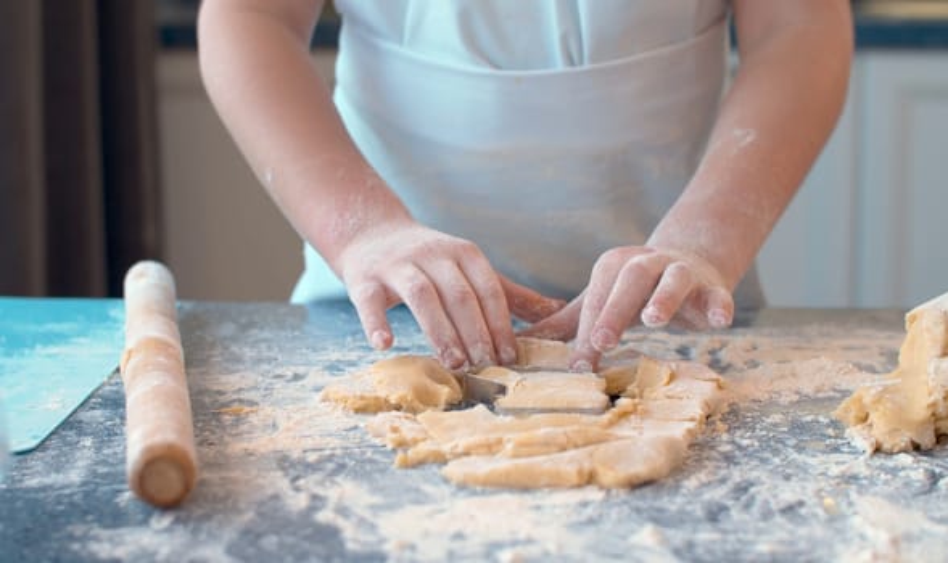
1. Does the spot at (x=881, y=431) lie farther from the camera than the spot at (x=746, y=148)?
no
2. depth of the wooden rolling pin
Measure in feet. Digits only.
4.7
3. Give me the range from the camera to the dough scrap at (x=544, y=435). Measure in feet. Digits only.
4.5
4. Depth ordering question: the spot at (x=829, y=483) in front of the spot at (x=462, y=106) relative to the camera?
yes
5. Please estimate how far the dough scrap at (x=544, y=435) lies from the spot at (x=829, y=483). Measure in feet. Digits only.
0.7
